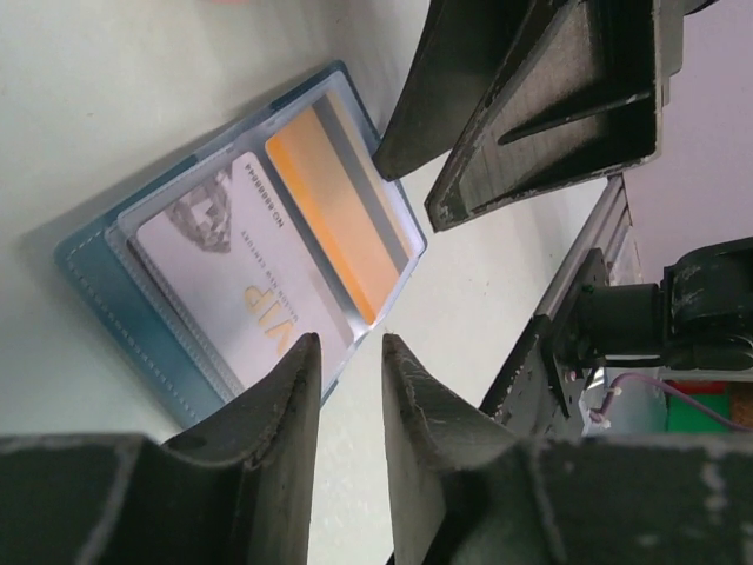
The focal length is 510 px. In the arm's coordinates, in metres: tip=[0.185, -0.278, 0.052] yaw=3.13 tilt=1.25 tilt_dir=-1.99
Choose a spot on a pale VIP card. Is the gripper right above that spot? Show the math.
Pale VIP card: pixel (231, 276)
Going straight down, the gripper lands at: (266, 349)
Error right in the image: about -0.016 m
Error up in the image: about 0.023 m
Image right, in the arm's axes = (cos(yaw), sin(yaw)) = (cos(3.13), sin(3.13)) = (-1.000, 0.012)
Image up, in the arm's axes = (-sin(yaw), cos(yaw)) = (-0.012, -1.000)
Move = error right * image right + error up * image up = -0.016 * (-1.000, 0.012) + 0.023 * (-0.012, -1.000) = (0.016, -0.023) m
Target = tip + move = (0.185, -0.278) + (0.016, -0.023) = (0.201, -0.301) m
Distance to move = sqrt(0.016^2 + (-0.023)^2) = 0.028 m
Lined up (within 0.02 m)? 0.028 >= 0.02, so no
